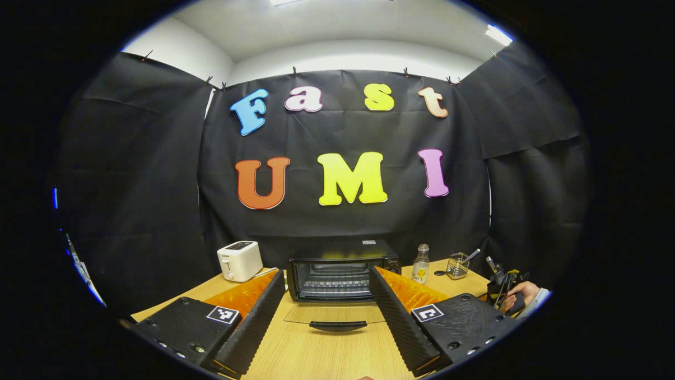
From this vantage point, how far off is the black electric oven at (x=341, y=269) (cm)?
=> Roughly 65.8 cm.
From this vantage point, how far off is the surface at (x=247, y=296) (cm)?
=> Roughly 8.3 cm.
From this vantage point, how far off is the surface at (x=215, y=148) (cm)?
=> Roughly 80.9 cm.
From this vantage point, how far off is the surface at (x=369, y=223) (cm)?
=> Roughly 82.1 cm.
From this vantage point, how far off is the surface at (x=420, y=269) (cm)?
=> Roughly 49.2 cm.
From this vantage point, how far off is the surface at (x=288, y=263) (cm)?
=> Roughly 44.3 cm.
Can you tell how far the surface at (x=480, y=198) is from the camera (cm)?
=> Roughly 75.2 cm.
